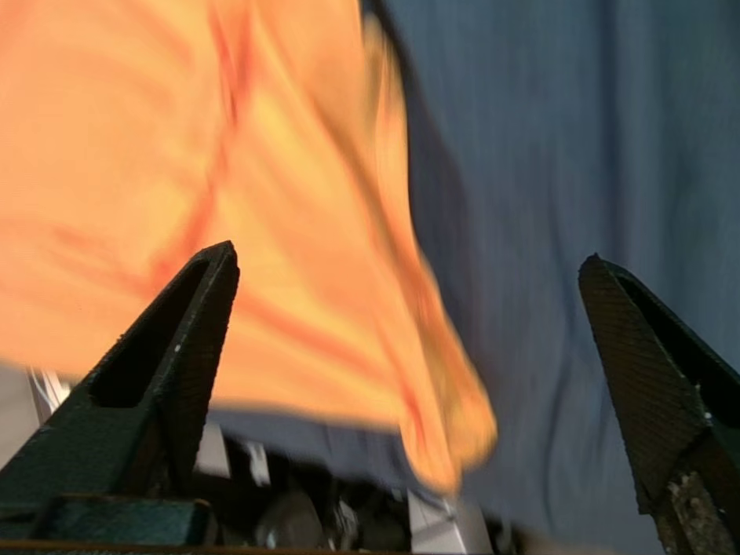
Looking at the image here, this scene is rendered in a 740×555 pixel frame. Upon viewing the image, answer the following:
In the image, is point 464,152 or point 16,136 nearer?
point 464,152

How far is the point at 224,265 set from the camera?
0.110 m

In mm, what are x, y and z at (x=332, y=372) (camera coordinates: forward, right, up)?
(245, -18, -46)

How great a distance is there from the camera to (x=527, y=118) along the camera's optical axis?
193 millimetres

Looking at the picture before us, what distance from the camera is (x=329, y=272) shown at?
0.233m

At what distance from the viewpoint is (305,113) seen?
221 millimetres

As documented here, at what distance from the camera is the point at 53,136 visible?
1.005 feet

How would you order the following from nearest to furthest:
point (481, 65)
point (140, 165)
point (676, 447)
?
point (676, 447), point (481, 65), point (140, 165)

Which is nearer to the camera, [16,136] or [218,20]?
[218,20]

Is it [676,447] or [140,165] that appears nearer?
[676,447]

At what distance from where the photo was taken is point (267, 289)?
25.3 centimetres

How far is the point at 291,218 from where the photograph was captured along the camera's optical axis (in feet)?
0.776

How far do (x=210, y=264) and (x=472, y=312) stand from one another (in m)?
0.142

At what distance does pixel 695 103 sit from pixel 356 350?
162 mm

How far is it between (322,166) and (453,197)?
59 millimetres

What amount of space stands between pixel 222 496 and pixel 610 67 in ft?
1.854

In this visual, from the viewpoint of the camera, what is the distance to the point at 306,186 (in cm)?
22.8

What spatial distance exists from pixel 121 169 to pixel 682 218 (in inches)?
10.86

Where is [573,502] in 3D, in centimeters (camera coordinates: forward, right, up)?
(23.4, 9.5, -10.5)

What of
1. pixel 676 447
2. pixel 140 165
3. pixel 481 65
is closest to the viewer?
pixel 676 447

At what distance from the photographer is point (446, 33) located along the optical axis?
196mm

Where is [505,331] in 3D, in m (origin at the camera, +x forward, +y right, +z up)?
(0.219, 0.059, -0.023)
